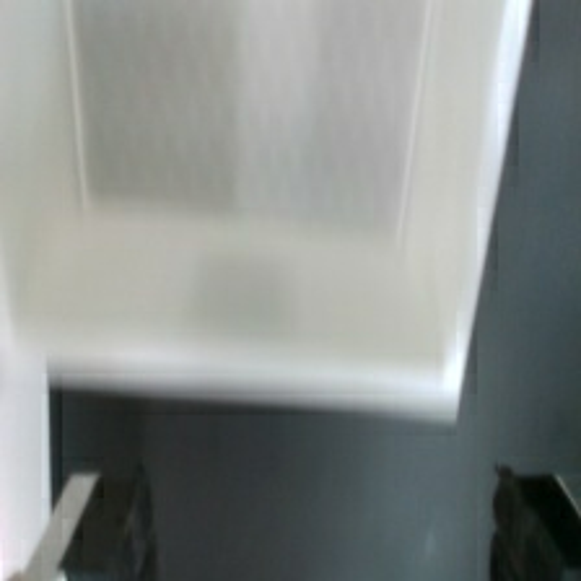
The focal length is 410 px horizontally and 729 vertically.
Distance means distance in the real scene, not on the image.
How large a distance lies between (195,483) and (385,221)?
0.293 feet

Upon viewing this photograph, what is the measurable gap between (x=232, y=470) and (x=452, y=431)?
84mm

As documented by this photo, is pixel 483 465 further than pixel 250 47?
Yes

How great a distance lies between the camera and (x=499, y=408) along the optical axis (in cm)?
15.3

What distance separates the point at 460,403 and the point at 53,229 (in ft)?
0.459

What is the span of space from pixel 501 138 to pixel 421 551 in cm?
9.9

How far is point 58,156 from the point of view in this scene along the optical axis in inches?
4.65

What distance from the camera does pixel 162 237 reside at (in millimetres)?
128

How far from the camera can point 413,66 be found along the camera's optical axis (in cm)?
11.8

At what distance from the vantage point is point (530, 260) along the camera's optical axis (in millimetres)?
138

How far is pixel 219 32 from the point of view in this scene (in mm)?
113

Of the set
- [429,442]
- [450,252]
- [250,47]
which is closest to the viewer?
[250,47]

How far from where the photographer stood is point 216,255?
13.1 cm

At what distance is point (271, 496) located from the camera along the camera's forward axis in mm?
160

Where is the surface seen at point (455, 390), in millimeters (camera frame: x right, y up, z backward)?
(59, -21, -150)

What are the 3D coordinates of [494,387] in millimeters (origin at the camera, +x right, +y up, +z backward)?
(73, -21, -151)

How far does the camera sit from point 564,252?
0.137 meters

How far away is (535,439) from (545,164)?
0.063 metres

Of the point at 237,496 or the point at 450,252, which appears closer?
the point at 450,252

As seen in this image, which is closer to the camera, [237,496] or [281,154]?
[281,154]

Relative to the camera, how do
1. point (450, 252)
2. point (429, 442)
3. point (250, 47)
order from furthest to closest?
point (429, 442) → point (450, 252) → point (250, 47)

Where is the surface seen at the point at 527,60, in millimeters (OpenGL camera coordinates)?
(68, 37, -121)

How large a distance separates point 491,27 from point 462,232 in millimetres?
36
